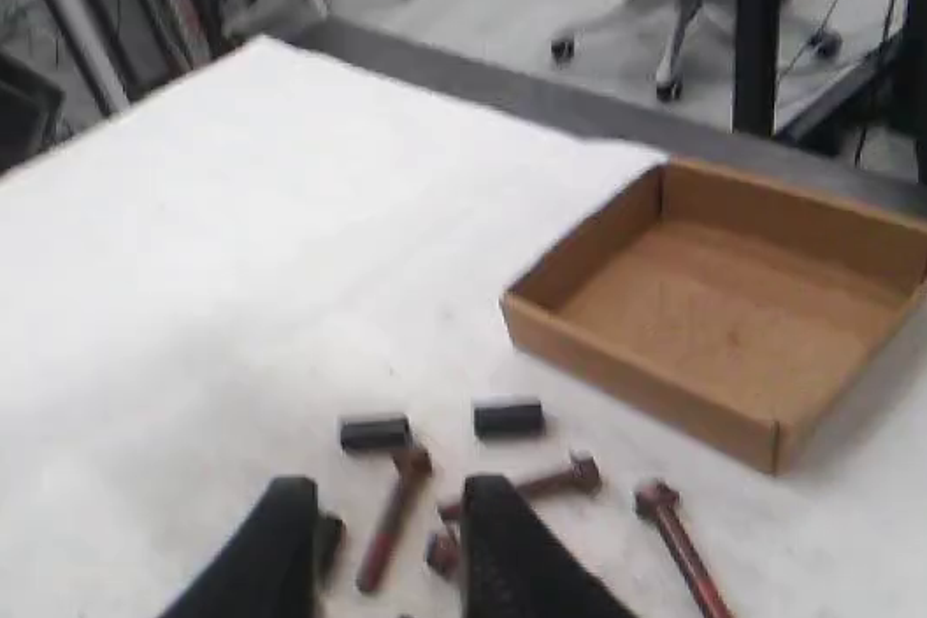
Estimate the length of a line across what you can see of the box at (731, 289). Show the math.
Real size ≈ 17.0 cm
Edge pixels: (589, 218), (871, 360)
Size in pixels = sqrt((871 - 589)^2 + (360 - 218)^2) = 316 px
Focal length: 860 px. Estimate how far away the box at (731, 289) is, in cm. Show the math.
Distance = focal length * real size / size in pixels = 860 * 17.0 / 316 = 46.3 cm
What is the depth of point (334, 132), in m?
0.713
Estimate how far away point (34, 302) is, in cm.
62.4
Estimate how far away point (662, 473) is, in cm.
39.9
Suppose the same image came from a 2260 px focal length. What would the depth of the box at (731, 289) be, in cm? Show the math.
Distance = focal length * real size / size in pixels = 2260 * 17.0 / 316 = 121.6 cm
